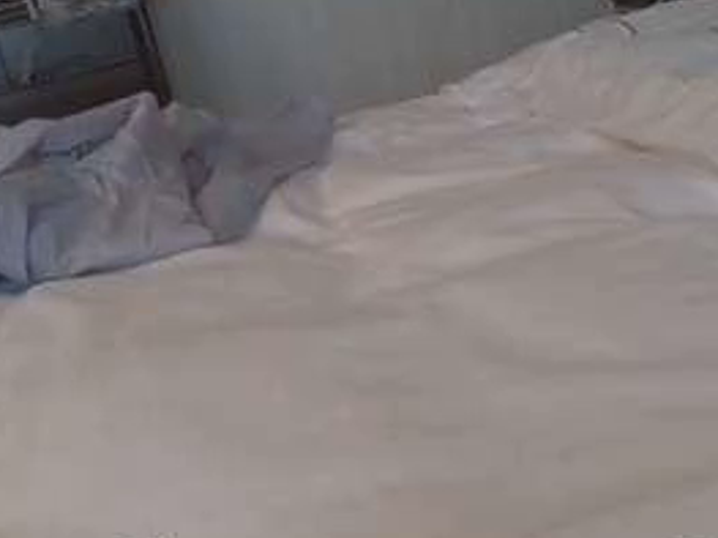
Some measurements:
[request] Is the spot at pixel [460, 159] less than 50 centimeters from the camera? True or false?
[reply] False
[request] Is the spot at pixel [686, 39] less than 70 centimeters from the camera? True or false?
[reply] False
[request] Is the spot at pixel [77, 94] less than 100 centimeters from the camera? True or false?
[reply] False
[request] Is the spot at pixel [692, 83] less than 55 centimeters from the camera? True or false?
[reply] False
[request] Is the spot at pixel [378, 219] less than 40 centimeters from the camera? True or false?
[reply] False
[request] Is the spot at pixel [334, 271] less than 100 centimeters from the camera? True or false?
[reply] True
